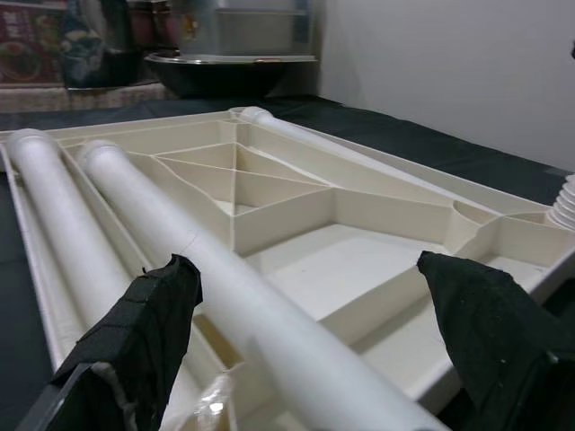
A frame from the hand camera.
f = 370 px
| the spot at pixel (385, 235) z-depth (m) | 0.31 |
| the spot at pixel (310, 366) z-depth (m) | 0.13 |
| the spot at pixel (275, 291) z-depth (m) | 0.16 |
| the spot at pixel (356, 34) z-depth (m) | 0.83 |
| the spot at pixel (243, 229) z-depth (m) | 0.26 |
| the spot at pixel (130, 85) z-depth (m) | 1.05 |
